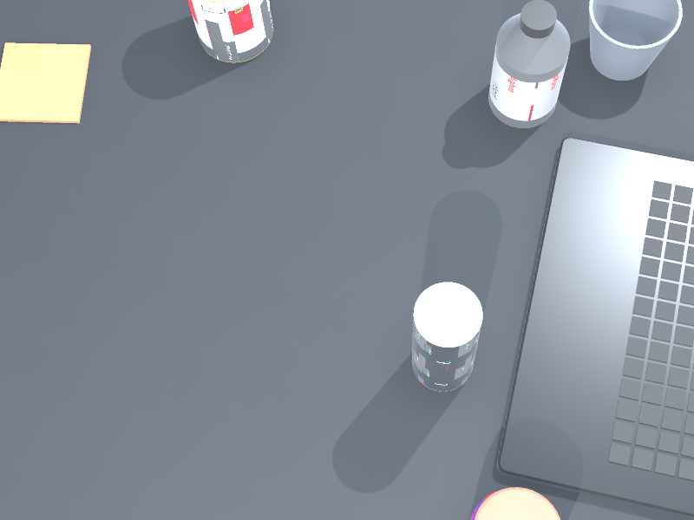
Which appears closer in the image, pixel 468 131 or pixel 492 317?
pixel 492 317

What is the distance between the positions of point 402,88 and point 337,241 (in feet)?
0.555

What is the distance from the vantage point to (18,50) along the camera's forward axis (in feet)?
3.742

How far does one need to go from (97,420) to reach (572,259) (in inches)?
17.25

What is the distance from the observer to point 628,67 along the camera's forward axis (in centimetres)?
107.0

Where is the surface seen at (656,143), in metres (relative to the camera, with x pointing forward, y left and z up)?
(1.078, -0.288, 0.108)

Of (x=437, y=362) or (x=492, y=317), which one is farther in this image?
(x=492, y=317)

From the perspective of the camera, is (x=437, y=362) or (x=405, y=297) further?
(x=405, y=297)

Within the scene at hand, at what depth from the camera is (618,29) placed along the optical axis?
3.675 feet

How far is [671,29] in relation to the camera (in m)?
1.049

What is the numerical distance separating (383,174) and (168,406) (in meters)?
0.289

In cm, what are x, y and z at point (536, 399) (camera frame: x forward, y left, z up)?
(98.0, -16.0, -11.8)

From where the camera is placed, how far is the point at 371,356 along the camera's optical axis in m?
1.013

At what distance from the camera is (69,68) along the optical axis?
3.709 ft

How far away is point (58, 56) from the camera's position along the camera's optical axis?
113.6 cm

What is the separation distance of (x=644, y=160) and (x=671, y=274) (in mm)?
112

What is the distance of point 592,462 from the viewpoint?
0.958m

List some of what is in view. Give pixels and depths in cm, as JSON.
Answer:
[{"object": "cup", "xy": [630, 30], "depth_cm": 111.9}, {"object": "tile", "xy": [42, 82], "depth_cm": 112.6}]
